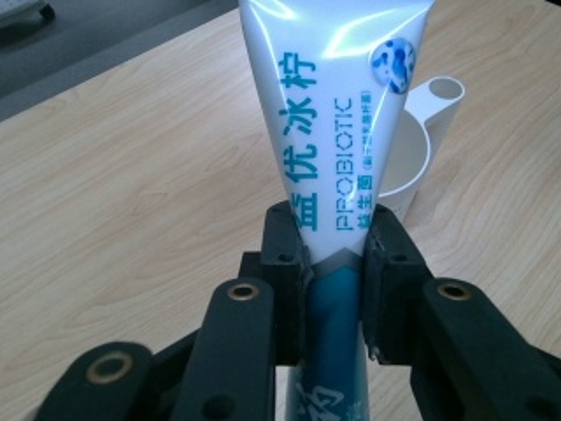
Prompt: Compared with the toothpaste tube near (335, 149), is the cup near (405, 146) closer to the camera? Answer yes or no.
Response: No

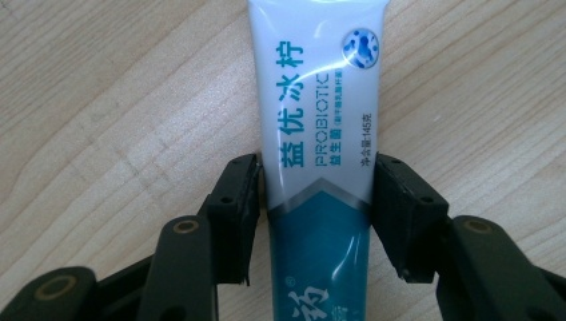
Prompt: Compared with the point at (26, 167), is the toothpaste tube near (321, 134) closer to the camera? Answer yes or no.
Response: Yes

